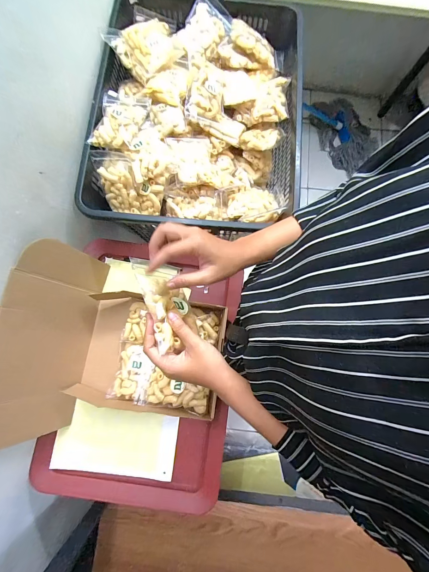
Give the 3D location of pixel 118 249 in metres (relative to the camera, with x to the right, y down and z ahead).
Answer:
(-0.224, -0.085, 0.602)

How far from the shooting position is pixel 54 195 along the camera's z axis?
462mm

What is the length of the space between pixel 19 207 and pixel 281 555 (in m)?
0.95

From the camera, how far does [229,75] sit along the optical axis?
0.60 metres

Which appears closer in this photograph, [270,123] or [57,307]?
[57,307]

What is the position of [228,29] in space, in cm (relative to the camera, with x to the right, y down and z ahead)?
(3.3, -60.1, 60.5)

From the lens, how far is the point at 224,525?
25.38 inches

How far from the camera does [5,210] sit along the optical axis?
1.200 ft

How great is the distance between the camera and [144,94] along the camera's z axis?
0.56 metres

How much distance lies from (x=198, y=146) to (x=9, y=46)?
0.33m

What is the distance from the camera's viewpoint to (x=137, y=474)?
1.690ft

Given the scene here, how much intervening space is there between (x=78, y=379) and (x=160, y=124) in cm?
56.9

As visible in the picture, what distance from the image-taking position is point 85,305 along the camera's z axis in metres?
0.54

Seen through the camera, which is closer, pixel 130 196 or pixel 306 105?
pixel 130 196

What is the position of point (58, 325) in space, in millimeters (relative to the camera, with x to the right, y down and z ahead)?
(-295, 75, 487)

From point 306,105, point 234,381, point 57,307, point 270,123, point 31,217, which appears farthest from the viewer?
point 306,105

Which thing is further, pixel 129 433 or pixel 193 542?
pixel 193 542

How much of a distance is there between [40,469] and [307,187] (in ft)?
5.13

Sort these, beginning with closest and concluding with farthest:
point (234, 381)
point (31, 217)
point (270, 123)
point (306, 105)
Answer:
point (234, 381), point (31, 217), point (270, 123), point (306, 105)

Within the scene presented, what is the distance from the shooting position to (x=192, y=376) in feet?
1.03

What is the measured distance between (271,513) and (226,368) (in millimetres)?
608

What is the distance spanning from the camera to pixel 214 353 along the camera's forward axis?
316mm

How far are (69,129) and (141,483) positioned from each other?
68.9cm
